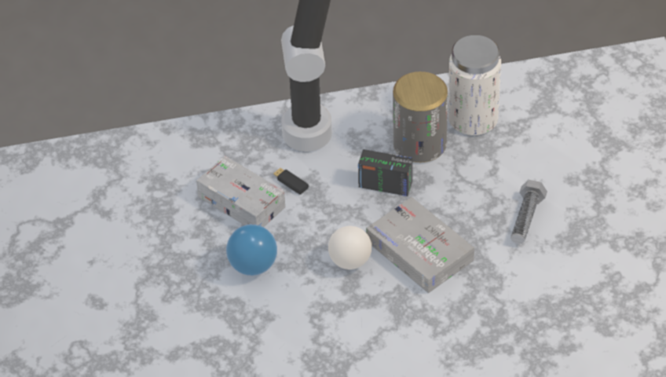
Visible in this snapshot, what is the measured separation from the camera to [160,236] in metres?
2.702

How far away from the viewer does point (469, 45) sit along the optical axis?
2.739 meters

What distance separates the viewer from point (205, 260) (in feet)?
8.768

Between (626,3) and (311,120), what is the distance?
160.2 cm

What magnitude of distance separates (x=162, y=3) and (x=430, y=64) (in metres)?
0.588

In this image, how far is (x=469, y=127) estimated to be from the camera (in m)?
2.794

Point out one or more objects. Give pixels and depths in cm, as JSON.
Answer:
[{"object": "can", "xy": [420, 116], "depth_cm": 270.6}, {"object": "jar", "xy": [474, 85], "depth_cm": 273.1}]

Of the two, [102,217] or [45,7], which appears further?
[45,7]

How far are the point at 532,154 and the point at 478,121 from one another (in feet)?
0.286

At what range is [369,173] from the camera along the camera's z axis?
272.3cm

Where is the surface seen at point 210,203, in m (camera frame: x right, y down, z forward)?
(-0.165, 0.020, 2.734)

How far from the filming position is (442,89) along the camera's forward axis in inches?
107.03

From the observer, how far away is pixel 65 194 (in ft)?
9.046

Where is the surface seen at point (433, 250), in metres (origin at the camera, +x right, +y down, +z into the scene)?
(0.130, 0.081, 2.636)

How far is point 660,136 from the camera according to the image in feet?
9.190

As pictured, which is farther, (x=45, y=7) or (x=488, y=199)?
(x=45, y=7)

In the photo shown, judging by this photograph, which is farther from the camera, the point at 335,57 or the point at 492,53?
the point at 335,57

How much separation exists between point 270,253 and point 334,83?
149.1 centimetres
